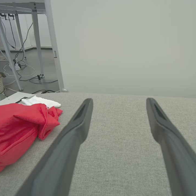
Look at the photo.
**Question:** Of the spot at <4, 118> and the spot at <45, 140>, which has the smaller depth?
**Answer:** The spot at <4, 118>.

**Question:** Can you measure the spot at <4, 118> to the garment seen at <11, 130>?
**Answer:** 2.9 cm.

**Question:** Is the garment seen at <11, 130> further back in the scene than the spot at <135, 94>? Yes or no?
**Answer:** No.

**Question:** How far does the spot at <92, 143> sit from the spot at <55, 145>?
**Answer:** 22.3 cm.

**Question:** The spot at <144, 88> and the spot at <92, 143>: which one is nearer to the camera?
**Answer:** The spot at <92, 143>.

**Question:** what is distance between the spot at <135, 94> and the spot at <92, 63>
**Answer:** 28.5 cm.

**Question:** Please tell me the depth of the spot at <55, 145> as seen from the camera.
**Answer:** 7.0 cm.

